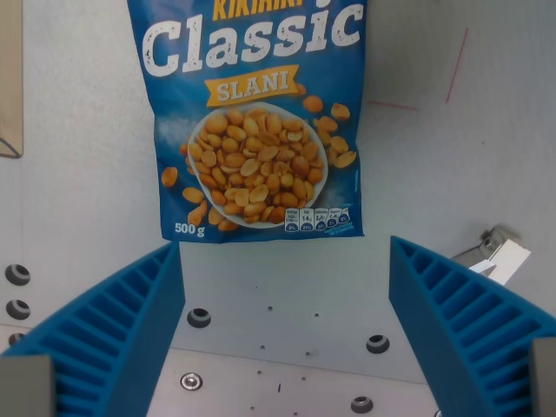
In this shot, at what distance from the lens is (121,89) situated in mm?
337

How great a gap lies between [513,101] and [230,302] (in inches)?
9.57

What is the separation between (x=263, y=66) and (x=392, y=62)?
0.288 feet

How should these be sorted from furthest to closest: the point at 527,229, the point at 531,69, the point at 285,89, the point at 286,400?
the point at 286,400 → the point at 527,229 → the point at 531,69 → the point at 285,89

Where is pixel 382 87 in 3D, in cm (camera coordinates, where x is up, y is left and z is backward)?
(8.4, -6.6, -33.6)

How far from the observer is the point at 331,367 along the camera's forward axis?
433 mm

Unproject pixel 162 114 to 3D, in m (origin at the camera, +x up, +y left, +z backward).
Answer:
(0.063, 0.069, -0.314)

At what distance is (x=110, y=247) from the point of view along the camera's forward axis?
385 millimetres

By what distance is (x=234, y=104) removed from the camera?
0.996 feet

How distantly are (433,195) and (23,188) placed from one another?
0.931 ft

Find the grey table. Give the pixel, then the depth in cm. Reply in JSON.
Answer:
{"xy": [79, 182], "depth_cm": 36.4}

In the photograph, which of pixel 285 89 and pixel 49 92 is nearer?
pixel 285 89

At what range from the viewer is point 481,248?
14.79 inches

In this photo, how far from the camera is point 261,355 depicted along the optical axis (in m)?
0.428

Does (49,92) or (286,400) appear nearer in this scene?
(49,92)

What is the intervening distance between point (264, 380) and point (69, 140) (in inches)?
9.46

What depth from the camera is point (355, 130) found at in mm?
315

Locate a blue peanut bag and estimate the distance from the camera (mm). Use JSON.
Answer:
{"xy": [257, 122], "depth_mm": 308}

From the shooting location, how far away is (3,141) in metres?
0.351
